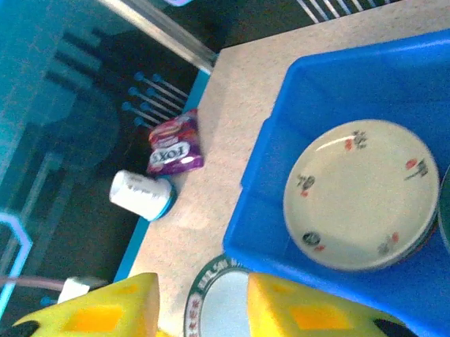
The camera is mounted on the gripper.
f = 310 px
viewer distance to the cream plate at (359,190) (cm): 31.2
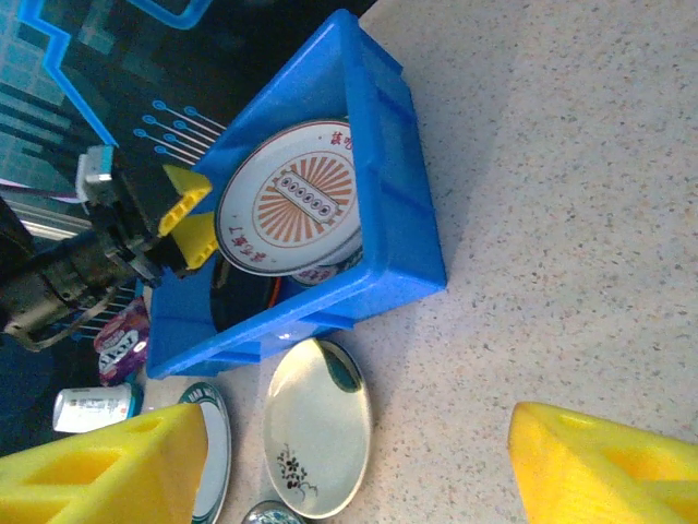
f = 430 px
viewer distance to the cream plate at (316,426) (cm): 39.8
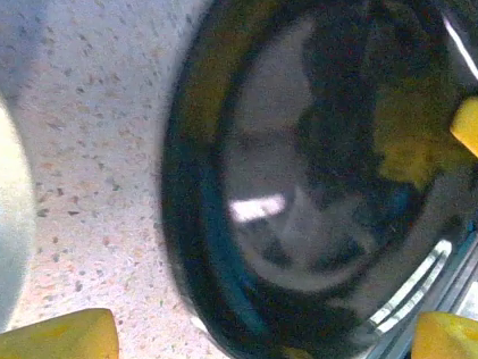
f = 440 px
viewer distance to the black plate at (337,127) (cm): 15.3
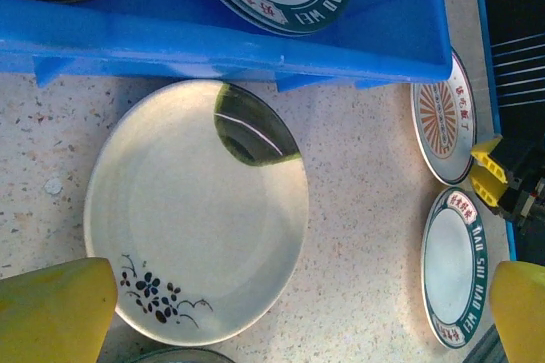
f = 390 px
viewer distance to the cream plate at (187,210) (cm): 23.3
